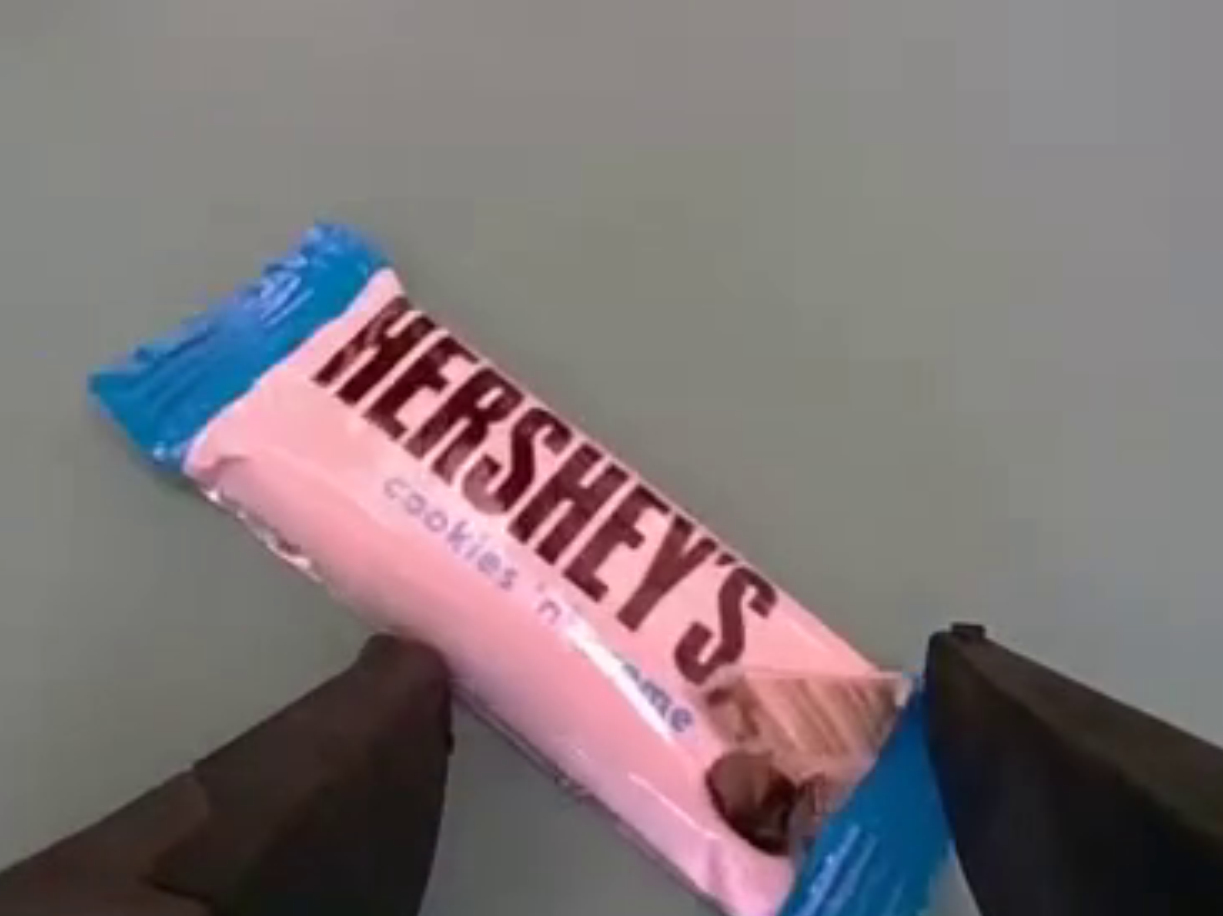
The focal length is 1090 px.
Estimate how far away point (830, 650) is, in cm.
11.1
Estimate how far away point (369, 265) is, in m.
0.114
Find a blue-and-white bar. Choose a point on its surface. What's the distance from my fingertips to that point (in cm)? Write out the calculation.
Where the fingertips would meet: at (691, 679), depth ≈ 11.0 cm
Blue-and-white bar: at (553, 600), depth ≈ 10.8 cm
Forward = object depth - fingertip depth = 10.8 - 11.0 = -0.2 cm
Right of the fingertips ≈ -1.4 cm
Down from the fingertips ≈ -0.8 cm
Distance = √(forward² + right² + down²) = √((-0.2)² + (-1.4)² + (-0.8)²) = 1.6 cm
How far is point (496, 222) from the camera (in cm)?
12.2
